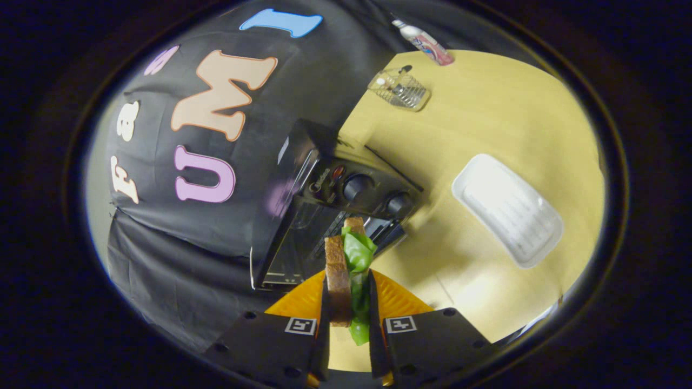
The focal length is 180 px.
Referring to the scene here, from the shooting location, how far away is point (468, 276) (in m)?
0.182

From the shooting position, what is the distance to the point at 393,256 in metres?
0.303

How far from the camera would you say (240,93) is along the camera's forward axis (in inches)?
15.52

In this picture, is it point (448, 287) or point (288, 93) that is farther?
point (288, 93)

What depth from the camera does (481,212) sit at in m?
0.187

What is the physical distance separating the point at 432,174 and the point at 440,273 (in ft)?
0.609

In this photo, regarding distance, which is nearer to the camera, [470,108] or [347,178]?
[347,178]

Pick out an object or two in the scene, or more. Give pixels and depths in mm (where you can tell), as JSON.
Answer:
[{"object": "orange plate", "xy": [397, 300], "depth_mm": 88}, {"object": "yellow table", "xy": [486, 113], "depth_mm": 198}, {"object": "small wire basket", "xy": [400, 89]}, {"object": "sandwich", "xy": [346, 270], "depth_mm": 113}, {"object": "toaster oven", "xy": [335, 210]}, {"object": "white tray", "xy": [508, 208]}]

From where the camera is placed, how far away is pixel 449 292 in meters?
0.196

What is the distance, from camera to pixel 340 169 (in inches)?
6.64

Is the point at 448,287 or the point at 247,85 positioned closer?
the point at 448,287

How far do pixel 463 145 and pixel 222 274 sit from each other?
1.169 meters

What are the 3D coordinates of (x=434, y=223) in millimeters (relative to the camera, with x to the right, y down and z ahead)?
(132, 40, 255)

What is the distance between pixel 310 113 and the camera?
56.5 centimetres

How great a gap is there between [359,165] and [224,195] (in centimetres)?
76.6

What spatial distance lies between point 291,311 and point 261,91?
0.664m

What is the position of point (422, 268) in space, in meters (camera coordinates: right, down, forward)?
(0.115, 0.122, 0.249)

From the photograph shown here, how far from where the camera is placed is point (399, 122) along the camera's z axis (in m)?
0.372
